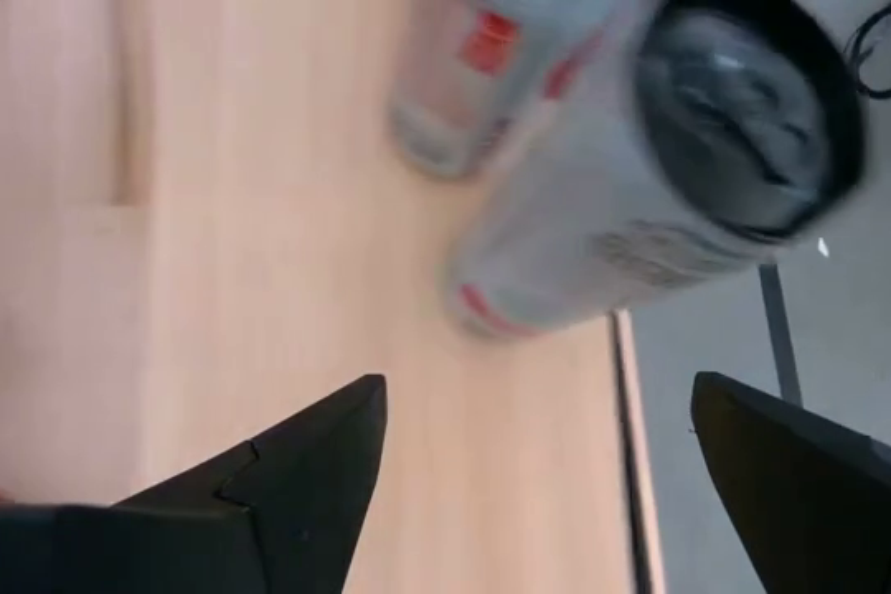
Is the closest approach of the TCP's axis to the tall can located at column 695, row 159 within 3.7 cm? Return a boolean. False
